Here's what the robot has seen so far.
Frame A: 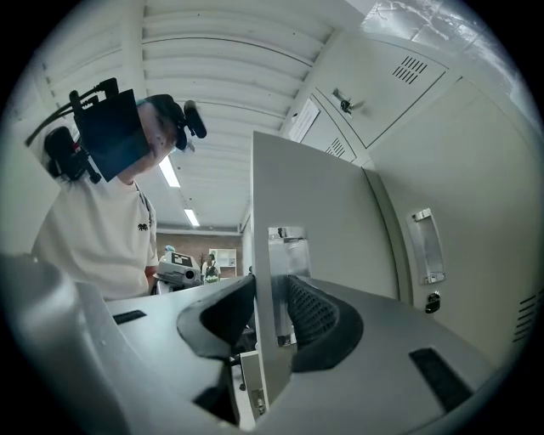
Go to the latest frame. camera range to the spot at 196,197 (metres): 2.93
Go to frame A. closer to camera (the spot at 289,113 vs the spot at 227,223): spot at 289,113
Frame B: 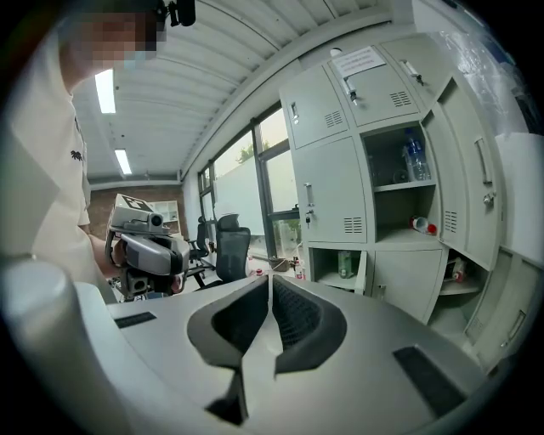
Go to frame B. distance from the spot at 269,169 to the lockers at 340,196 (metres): 1.38
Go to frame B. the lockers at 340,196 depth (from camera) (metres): 0.47
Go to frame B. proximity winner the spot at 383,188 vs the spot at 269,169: spot at 383,188
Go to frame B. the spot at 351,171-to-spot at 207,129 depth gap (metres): 1.53
